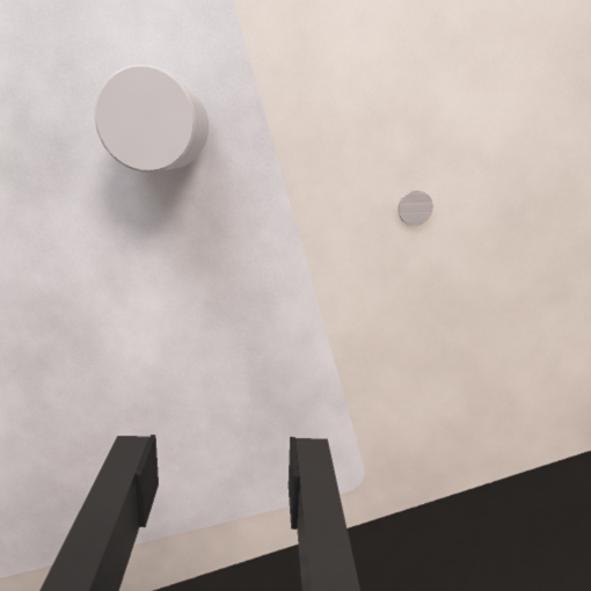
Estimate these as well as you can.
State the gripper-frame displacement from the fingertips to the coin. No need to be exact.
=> right 9 cm, then up 5 cm, then forward 15 cm
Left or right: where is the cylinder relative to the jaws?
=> left
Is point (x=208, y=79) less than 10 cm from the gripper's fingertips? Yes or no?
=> no
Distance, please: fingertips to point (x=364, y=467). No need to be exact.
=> 20 cm
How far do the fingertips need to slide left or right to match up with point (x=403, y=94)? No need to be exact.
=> right 8 cm
